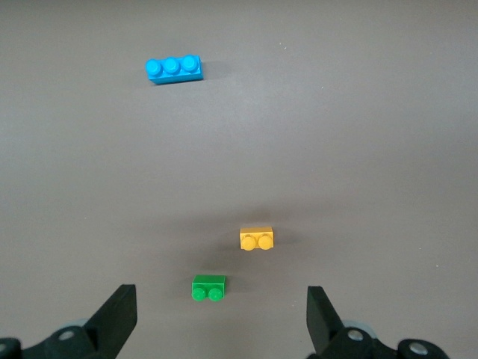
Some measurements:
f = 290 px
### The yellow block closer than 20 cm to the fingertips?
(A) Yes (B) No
B

